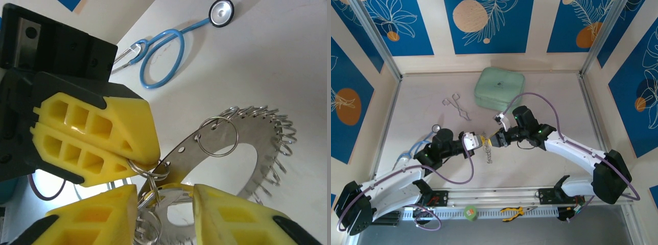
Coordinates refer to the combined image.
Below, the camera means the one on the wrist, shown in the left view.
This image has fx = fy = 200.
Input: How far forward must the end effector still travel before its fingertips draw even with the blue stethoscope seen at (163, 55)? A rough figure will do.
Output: ~15 in
